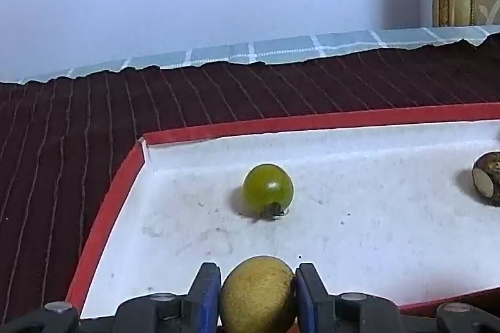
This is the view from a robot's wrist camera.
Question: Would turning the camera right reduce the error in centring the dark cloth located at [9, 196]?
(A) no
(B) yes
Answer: A

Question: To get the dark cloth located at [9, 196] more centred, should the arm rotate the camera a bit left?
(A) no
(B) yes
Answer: B

